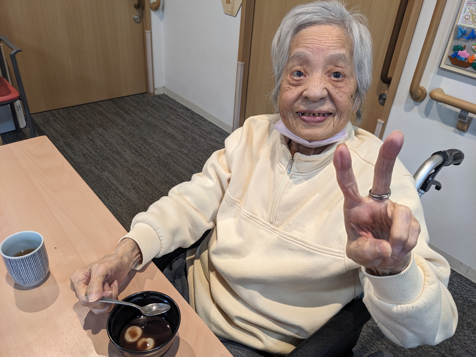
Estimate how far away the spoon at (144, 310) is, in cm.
59.8
